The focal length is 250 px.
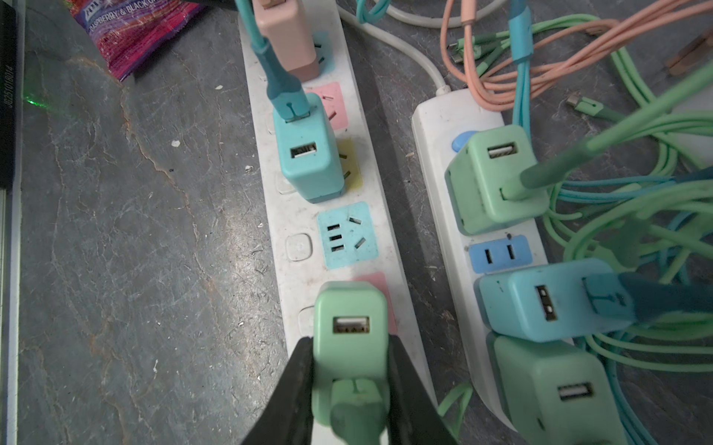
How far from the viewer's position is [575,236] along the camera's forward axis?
4.64 inches

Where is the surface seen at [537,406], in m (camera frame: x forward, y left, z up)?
(0.097, -0.073, -0.070)

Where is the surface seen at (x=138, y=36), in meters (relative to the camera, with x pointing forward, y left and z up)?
(0.220, 0.188, 0.148)

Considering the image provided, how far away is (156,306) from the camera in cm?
19.2

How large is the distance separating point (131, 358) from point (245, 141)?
0.18m

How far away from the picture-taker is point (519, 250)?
14.5cm

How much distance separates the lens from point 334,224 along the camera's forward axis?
0.524ft

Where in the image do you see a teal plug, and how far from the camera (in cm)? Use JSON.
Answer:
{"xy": [308, 153], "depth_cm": 11.8}

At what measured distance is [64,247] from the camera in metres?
0.21

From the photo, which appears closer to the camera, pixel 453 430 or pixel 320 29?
pixel 453 430

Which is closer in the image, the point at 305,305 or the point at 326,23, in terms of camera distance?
the point at 305,305

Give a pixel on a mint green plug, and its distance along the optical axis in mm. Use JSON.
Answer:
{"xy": [348, 308], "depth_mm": 85}

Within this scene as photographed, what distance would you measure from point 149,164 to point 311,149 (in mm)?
182

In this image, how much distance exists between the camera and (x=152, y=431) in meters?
0.18

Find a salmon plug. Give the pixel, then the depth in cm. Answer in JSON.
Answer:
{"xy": [286, 34], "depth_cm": 14.6}

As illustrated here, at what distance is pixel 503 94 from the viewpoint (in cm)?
15.8

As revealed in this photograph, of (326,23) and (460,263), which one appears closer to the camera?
(460,263)

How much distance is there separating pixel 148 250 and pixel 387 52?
0.817ft

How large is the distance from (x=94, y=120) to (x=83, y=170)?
1.77 inches

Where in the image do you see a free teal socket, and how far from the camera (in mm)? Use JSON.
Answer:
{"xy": [347, 234], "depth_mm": 157}

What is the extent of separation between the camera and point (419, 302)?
173 mm
